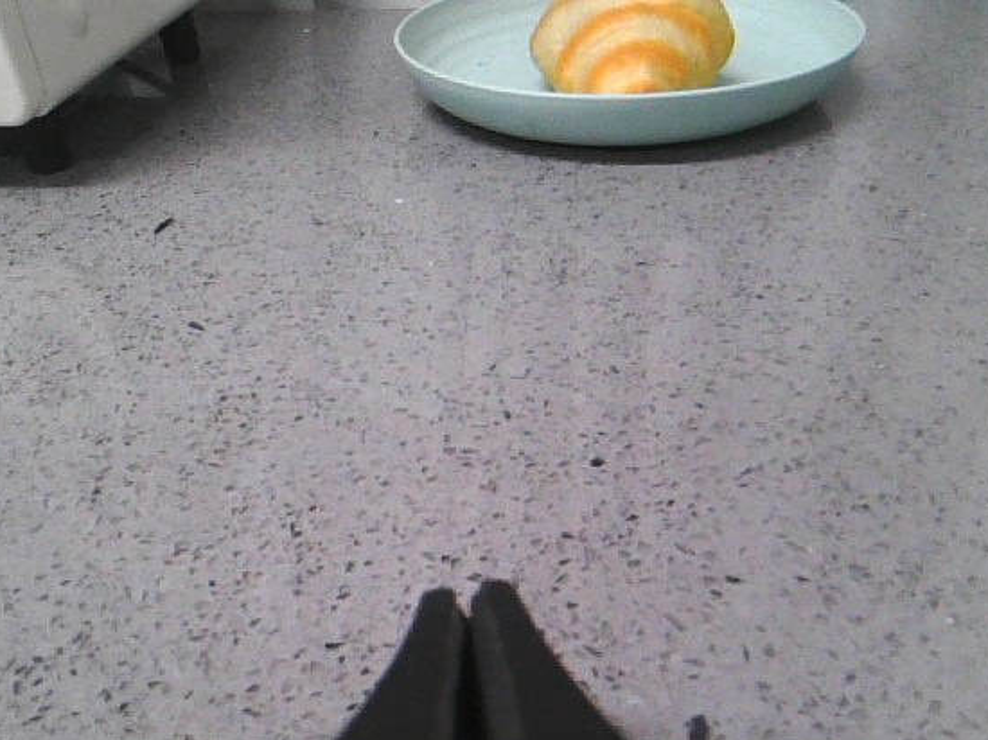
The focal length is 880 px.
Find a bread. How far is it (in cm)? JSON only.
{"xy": [593, 45], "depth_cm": 35.3}
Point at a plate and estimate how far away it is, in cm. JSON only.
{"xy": [464, 52], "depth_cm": 44.2}
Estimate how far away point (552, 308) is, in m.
0.26
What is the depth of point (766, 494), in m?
0.20
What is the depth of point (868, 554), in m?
0.18
